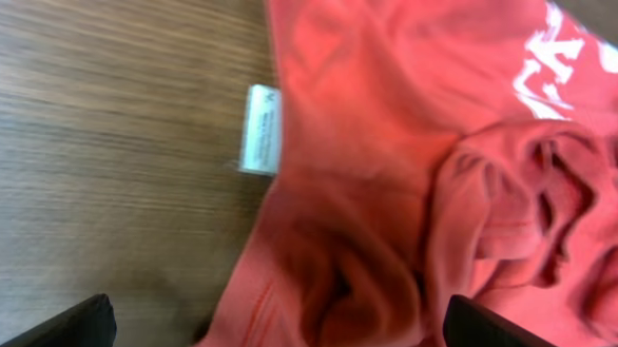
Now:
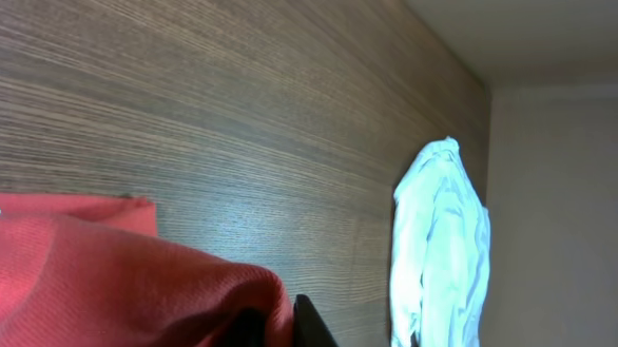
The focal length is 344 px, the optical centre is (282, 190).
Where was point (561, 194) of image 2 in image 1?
out of view
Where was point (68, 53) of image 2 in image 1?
out of view
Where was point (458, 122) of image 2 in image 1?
out of view
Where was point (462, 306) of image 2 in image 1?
out of view
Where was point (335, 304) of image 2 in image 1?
out of view
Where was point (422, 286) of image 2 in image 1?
out of view
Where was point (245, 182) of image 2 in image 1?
out of view
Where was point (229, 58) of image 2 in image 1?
out of view
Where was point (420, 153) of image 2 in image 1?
out of view
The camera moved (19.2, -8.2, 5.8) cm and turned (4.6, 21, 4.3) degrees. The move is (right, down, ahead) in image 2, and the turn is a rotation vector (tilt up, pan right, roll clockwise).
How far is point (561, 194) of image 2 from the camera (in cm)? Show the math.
Same point in image 1: out of view, so can't triangulate
Depth ≈ 60.5 cm
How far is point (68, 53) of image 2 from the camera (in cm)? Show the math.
Same point in image 1: out of view, so can't triangulate
Depth ≈ 18.9 cm
